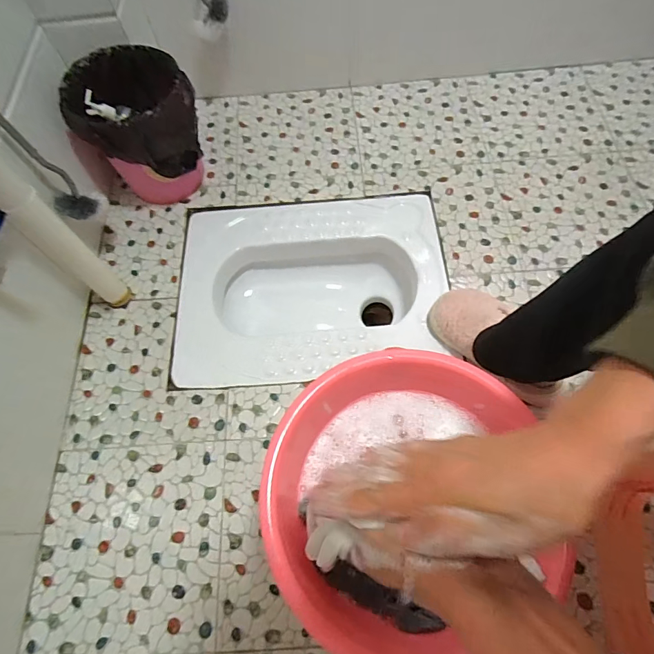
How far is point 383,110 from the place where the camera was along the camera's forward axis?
3.429 feet

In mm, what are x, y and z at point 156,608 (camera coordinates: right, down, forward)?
(-258, 426, 627)

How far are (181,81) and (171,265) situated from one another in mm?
361

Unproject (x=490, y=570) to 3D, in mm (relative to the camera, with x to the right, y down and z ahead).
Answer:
(94, 141, 239)

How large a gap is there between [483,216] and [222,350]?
623mm

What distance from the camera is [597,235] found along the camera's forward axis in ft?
2.82

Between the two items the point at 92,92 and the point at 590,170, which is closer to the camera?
the point at 92,92

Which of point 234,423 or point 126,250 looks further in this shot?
point 126,250

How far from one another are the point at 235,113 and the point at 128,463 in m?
0.87

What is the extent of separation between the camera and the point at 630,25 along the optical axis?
1018mm

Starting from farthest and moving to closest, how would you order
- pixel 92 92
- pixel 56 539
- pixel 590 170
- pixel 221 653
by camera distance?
pixel 590 170, pixel 92 92, pixel 56 539, pixel 221 653

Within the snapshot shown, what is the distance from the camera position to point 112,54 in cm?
82.1

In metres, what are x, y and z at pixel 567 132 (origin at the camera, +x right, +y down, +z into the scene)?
(0.575, -0.466, 0.989)

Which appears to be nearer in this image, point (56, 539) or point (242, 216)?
point (56, 539)

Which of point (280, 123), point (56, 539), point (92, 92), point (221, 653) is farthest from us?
point (280, 123)

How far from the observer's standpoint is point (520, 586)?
9.22 inches

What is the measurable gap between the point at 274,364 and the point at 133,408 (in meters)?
0.27

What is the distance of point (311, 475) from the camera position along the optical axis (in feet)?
1.66

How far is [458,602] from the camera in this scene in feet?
0.75

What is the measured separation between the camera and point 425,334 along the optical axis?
2.621ft

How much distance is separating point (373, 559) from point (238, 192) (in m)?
0.88

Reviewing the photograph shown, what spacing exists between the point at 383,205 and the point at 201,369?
533 millimetres

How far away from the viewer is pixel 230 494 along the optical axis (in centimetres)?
69.3
